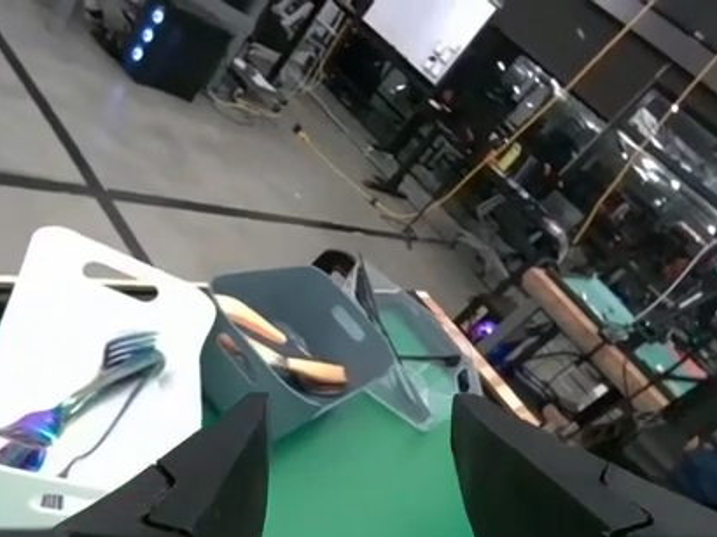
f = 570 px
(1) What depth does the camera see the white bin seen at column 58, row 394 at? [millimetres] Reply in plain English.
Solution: Looking through the camera, the white bin seen at column 58, row 394 is about 362 mm away.
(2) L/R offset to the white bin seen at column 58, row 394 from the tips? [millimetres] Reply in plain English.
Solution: For the fingers to line up with the white bin seen at column 58, row 394, the hand should shift 172 mm to the left.
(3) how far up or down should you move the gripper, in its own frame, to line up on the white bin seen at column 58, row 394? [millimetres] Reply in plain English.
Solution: In the end effector's frame, the vertical correction needed to align with the white bin seen at column 58, row 394 is 112 mm down.
